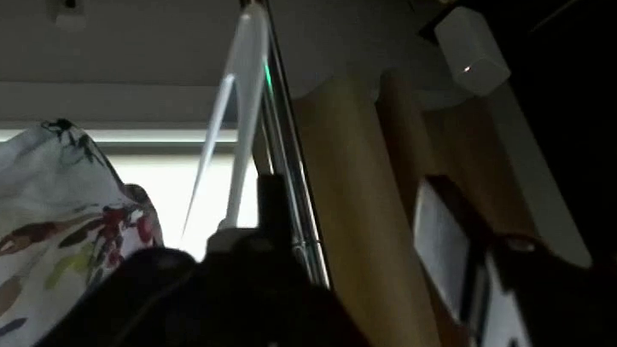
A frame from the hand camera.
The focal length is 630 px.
| the tan curtain seen at 358,224 depth estimate | 1.4 m |
| distance from the tan curtain seen at 358,224 to the floral-print garment seen at 13,283 | 1.1 m |
| the floral-print garment seen at 13,283 camera range | 0.3 m |
| pixel 355,107 distance from pixel 175,222 | 0.5 m |
